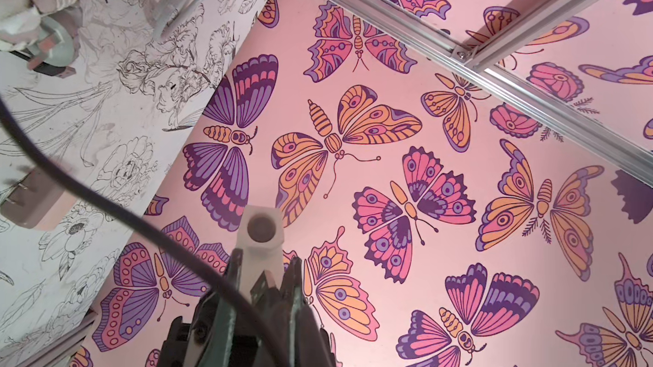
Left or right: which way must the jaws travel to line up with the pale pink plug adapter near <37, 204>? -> Left.
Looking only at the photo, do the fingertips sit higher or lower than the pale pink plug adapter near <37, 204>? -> Lower.
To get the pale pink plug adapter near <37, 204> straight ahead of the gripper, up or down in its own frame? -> Down.
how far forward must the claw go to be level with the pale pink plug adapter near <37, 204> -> About 152 mm.
